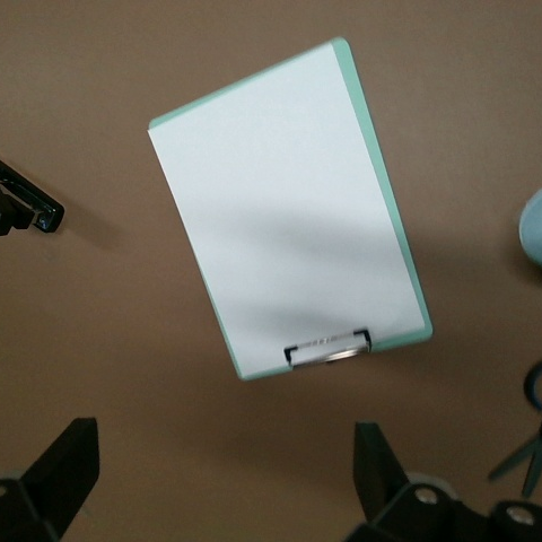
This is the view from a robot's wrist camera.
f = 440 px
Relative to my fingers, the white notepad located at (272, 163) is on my right.
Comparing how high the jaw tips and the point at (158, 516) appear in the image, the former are higher.
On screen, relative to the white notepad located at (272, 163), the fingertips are lower.
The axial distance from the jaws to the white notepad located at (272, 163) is 30.6 cm.
